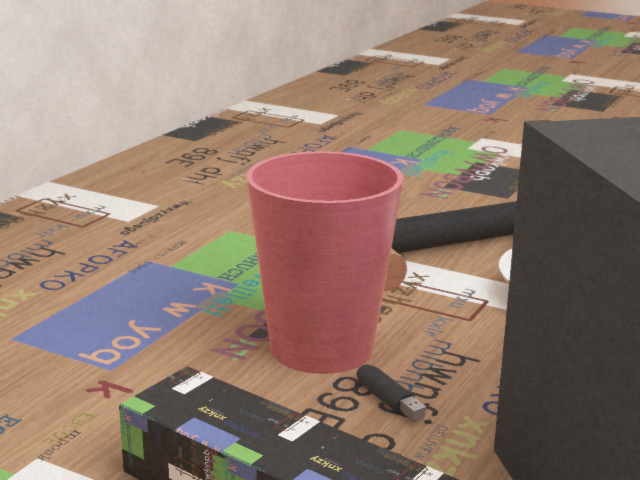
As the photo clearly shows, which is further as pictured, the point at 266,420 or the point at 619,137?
the point at 266,420

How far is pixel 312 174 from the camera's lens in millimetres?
611

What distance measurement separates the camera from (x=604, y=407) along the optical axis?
1.298 ft

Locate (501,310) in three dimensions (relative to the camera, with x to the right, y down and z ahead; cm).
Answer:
(11.6, 4.5, 66.2)

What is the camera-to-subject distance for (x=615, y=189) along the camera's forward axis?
14.78 inches

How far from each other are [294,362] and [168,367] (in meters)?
0.072

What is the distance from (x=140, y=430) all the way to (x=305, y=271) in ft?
0.421

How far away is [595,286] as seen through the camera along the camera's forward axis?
39.6cm

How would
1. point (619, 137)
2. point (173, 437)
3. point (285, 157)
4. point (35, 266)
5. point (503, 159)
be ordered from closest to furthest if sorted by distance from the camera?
point (619, 137), point (173, 437), point (285, 157), point (35, 266), point (503, 159)

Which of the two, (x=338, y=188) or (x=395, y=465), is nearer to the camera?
(x=395, y=465)

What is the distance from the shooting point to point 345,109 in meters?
1.101

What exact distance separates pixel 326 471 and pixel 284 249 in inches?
5.97

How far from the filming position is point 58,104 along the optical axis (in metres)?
0.869

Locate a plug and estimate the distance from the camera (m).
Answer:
[390,392], 0.547 m

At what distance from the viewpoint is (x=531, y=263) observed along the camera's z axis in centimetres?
45.5

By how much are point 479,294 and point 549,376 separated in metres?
0.241

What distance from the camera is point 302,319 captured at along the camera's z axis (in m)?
0.569

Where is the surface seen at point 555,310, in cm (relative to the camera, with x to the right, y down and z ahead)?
(9.8, 2.9, 43.3)
